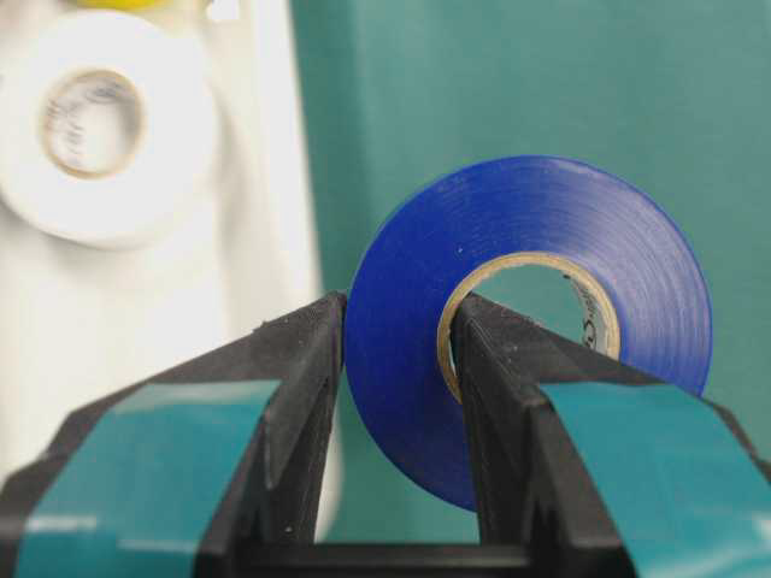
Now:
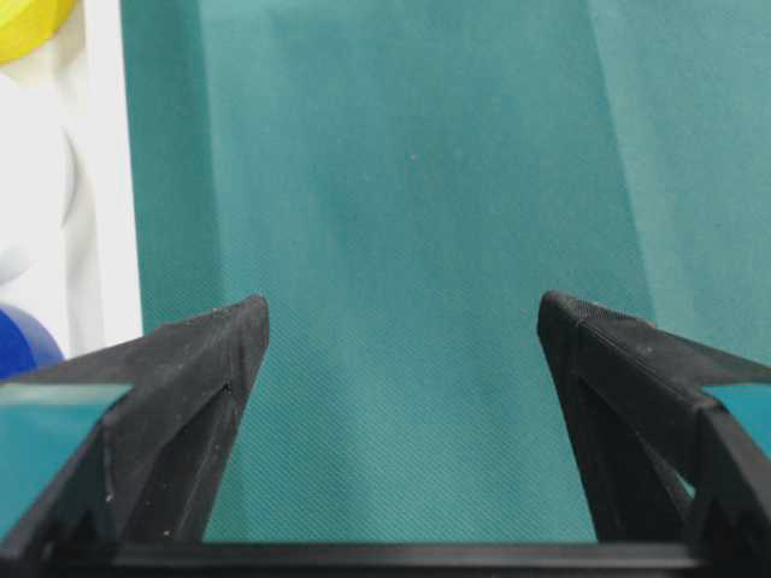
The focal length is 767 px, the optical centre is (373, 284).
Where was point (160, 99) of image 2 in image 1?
[313, 57]
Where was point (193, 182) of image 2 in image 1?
[347, 145]
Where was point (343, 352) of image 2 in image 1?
hidden
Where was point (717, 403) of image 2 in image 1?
on the gripper
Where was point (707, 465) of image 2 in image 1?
on the gripper
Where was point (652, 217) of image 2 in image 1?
out of view
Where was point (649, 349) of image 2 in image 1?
on the gripper
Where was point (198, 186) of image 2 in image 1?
[352, 149]
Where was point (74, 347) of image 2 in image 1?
[227, 308]
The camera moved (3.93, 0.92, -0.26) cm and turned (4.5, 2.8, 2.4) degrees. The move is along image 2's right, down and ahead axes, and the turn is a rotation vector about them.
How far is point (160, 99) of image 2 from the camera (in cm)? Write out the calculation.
Match in image 1: (313, 57)
Lens distortion: small
Without the rotation = (313, 57) rotated by (-4.5, -2.8, -2.4) degrees = (269, 124)
Shift in x = 269 − 160 = 109 px
Pixels from centre = 269 − 373 = -104 px
Depth = (focal length × move right − pixels from centre × move ahead) ÷ shift = (767 × 3.93 − (-104) × (-0.26)) ÷ 109 = (3014.31 − 27.04) ÷ 109 = 2987.27 ÷ 109 = 27.4 cm
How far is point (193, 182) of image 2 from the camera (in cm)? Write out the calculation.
Match in image 1: (347, 145)
Lens distortion: small
Without the rotation = (347, 145) rotated by (-4.5, -2.8, -2.4) degrees = (305, 208)
Shift in x = 305 − 193 = 112 px
Pixels from centre = 305 − 373 = -68 px
Depth = (focal length × move right − pixels from centre × move ahead) ÷ shift = (767 × 3.93 − (-68) × (-0.26)) ÷ 112 = (3014.31 − 17.68) ÷ 112 = 2996.63 ÷ 112 = 26.8 cm
